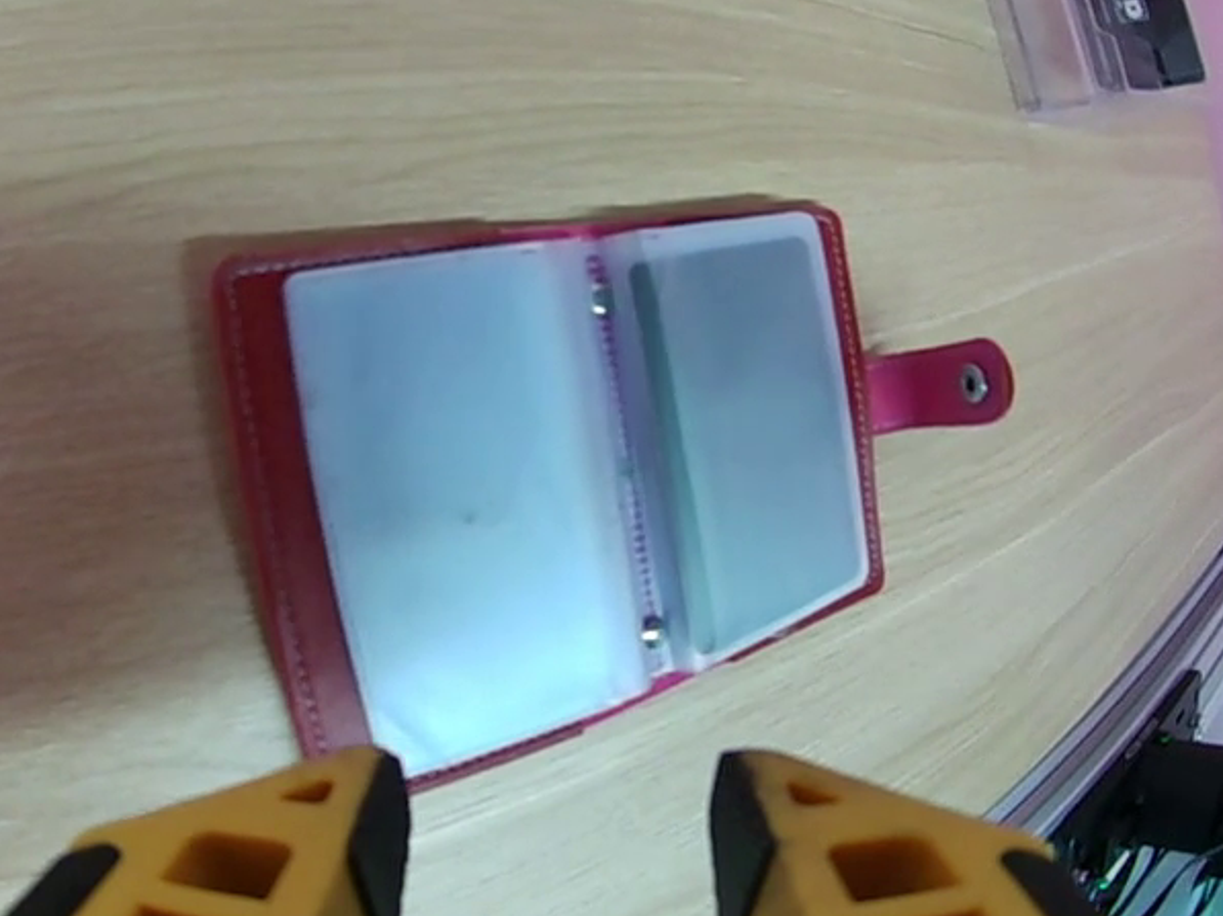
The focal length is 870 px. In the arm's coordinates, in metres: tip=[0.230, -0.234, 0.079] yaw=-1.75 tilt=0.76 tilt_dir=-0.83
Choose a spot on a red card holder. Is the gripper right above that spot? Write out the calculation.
Red card holder: at (955, 386)
Going straight down, the gripper lands at: (375, 664)
Gap right in the image ≈ 0.138 m
Gap up in the image ≈ 0.055 m
Image right, in the arm's axes = (cos(yaw), sin(yaw)) = (cos(-1.75), sin(-1.75)) = (-0.178, -0.984)
Image up, in the arm's axes = (-sin(yaw), cos(yaw)) = (0.984, -0.178)
Move = gap right × image right + gap up × image up = 0.138 × (-0.178, -0.984) + 0.055 × (0.984, -0.178) = (0.030, -0.146) m
Target = tip + move = (0.230, -0.234) + (0.030, -0.146) = (0.260, -0.380) m
Distance to move = √(0.030² + (-0.146)²) = 0.149 m
Lined up (within 0.02 m)? 0.149 ≥ 0.02, so no
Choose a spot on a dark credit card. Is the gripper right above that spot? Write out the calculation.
Dark credit card: at (1142, 39)
Going straight down, the gripper lands at: (375, 664)
Gap right in the image ≈ 0.300 m
Gap up in the image ≈ 0.206 m
Image right, in the arm's axes = (cos(yaw), sin(yaw)) = (cos(-1.75), sin(-1.75)) = (-0.178, -0.984)
Image up, in the arm's axes = (-sin(yaw), cos(yaw)) = (0.984, -0.178)
Move = gap right × image right + gap up × image up = 0.300 × (-0.178, -0.984) + 0.206 × (0.984, -0.178) = (0.149, -0.332) m
Target = tip + move = (0.230, -0.234) + (0.149, -0.332) = (0.379, -0.566) m
Distance to move = √(0.149² + (-0.332)²) = 0.364 m
Lined up (within 0.02 m)? 0.364 ≥ 0.02, so no
